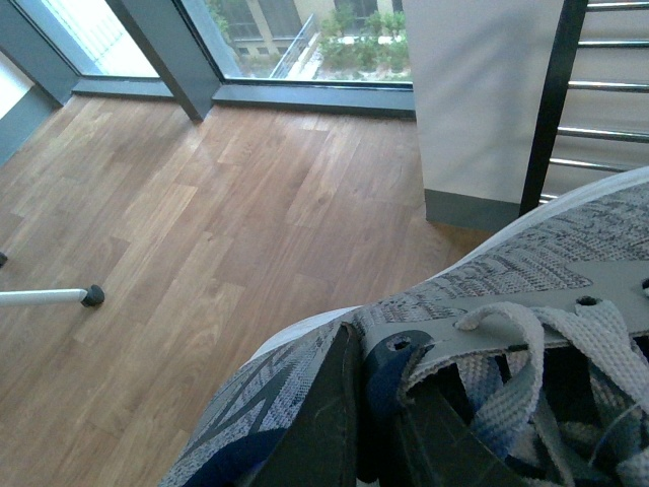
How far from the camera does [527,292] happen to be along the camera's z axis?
0.099m

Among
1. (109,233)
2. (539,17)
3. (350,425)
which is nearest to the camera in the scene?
(350,425)

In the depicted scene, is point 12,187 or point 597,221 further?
point 12,187

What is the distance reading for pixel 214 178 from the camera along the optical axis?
1.183 meters

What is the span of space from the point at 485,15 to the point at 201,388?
78.3cm

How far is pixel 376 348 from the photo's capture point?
8.1 centimetres

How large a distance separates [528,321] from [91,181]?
1.558 meters

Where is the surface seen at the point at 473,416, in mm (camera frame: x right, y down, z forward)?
(28, 32, 77)

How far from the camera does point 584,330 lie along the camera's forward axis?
0.071 meters

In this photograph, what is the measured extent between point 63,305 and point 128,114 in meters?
0.842

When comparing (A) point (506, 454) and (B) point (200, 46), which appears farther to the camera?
(B) point (200, 46)

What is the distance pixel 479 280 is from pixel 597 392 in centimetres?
4.5

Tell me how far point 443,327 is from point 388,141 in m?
1.028

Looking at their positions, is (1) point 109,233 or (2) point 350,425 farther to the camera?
(1) point 109,233

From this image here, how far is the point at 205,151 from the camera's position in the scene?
1.271m

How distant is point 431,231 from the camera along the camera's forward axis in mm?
853

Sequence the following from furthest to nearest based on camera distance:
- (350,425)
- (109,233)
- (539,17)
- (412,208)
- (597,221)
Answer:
1. (109,233)
2. (412,208)
3. (539,17)
4. (597,221)
5. (350,425)

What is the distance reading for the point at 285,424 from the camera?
0.095 m

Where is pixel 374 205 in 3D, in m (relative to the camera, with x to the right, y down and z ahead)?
(0.117, -0.101, 0.944)

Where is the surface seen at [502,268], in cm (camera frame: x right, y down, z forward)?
(5.3, 0.6, 11.9)

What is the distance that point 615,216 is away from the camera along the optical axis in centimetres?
12.6

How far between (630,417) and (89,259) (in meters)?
1.291

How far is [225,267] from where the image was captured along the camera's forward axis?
97.6 cm
